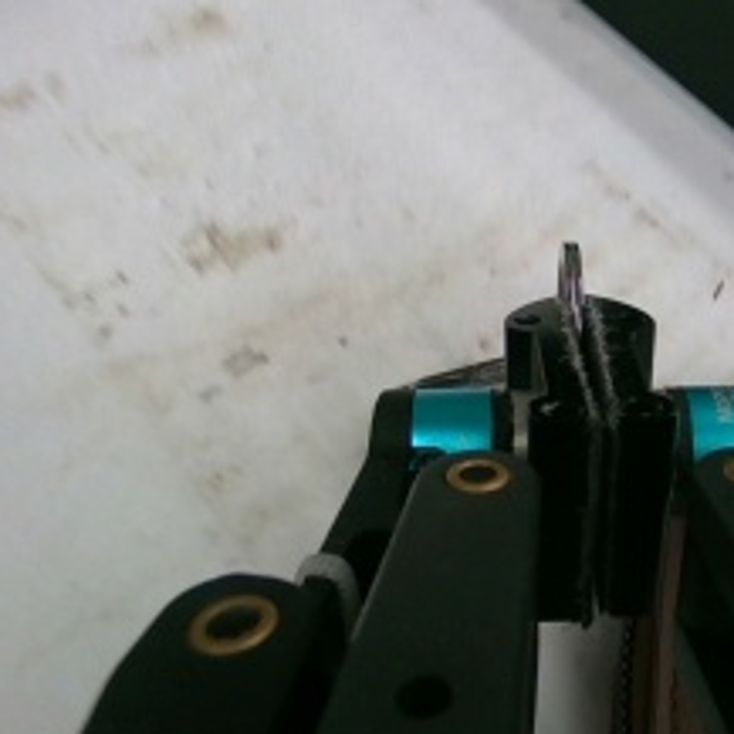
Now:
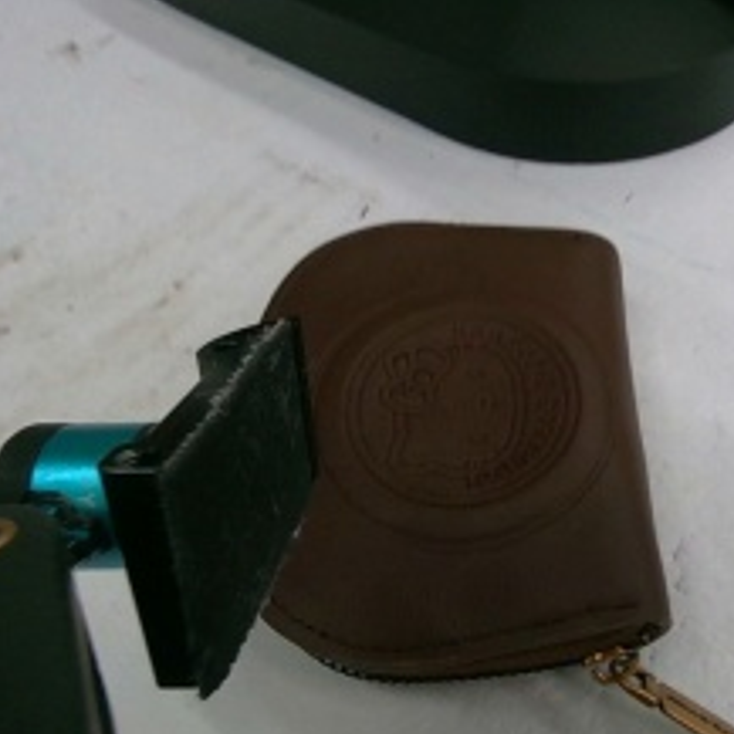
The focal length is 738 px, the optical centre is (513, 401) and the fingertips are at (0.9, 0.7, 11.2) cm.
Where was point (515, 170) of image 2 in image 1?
out of view
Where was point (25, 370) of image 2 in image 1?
[290, 428]
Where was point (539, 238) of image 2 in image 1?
out of view
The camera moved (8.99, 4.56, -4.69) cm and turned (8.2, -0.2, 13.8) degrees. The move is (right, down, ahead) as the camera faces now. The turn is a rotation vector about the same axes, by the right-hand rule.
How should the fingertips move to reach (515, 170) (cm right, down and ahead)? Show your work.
In image 1: out of view, so can't triangulate
Depth: about 23.4 cm
Right of the camera = (x - centre x) * depth / focal length = (515 - 513) * 23.4 / 738 = 0.1 cm
Down from the camera = (y - centre y) * depth / focal length = (170 - 401) * 23.4 / 738 = -7.3 cm
From the fingertips = (right, down, depth) - fingertips = (0.1, -7.3, 23.4) - (0.9, 0.7, 11.2) = (-0.8, -8.0, 12.2) cm
Between the fingers? no
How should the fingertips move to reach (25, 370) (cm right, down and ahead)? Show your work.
In image 1: (290, 428)
Lens distortion: small
With the camera's turn undone = (290, 428) rotated by (-8.2, 0.2, -13.8) degrees = (314, 588)
Disparity in x = 314 - 25 = 289 px
Pixels from centre = 314 - 513 = -199 px
Depth = (focal length * move right - pixels from centre * move ahead) / disparity = (738 * 8.99 - (-199) * (-4.69)) / 289 = (6634.62 - 933.31) / 289 = 5701.31 / 289 = 19.7 cm
Right of the camera: about -13.2 cm
Down from the camera: about -0.8 cm
From the fingertips = (right, down, depth) - fingertips = (-13.2, -0.8, 19.7) - (0.9, 0.7, 11.2) = (-14.1, -1.5, 8.5) cm
Between the fingers? no
